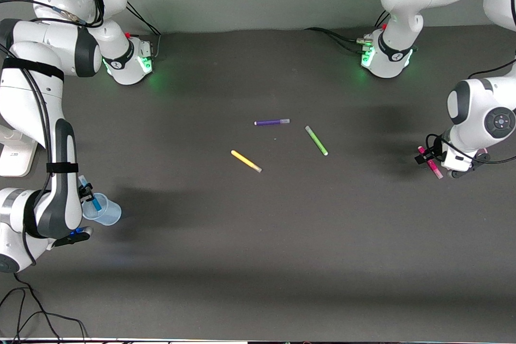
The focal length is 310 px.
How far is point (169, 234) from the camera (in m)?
1.050
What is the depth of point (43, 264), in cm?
103.1
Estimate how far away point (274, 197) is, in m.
1.080
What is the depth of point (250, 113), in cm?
119.8
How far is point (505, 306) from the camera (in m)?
0.923
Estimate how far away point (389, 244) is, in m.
1.006
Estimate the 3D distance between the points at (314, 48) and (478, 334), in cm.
112.6
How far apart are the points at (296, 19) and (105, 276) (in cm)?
121.5
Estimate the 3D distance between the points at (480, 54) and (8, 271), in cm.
169.5
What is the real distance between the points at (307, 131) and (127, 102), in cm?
71.9
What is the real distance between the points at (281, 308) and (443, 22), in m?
1.310
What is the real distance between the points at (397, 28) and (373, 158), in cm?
43.4
